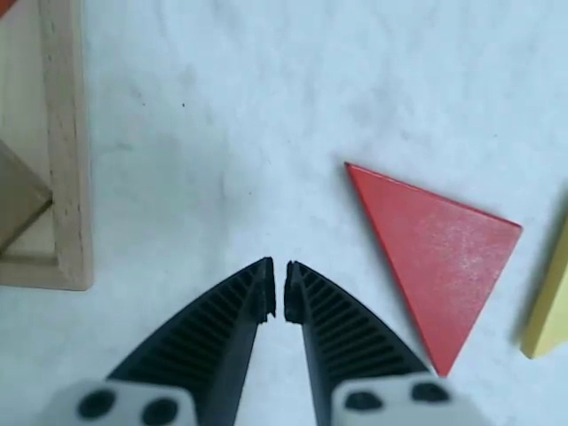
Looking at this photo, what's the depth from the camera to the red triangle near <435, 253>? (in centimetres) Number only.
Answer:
14.6
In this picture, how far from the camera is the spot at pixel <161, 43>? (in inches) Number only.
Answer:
5.3
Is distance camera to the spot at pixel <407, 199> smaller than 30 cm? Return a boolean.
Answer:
True
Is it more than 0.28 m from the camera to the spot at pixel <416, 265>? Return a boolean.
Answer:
False
